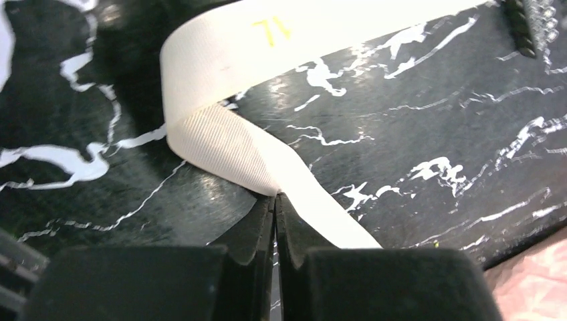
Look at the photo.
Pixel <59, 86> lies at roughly 9.1 centimetres from the camera.
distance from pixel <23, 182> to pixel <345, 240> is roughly 16.0 centimetres
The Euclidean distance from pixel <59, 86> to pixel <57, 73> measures 0.4 centimetres.
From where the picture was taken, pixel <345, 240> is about 17.9 centimetres away.
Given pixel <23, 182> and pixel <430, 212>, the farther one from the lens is pixel <430, 212>.
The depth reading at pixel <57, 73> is 8.9 centimetres.
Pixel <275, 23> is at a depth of 9.7 centimetres.
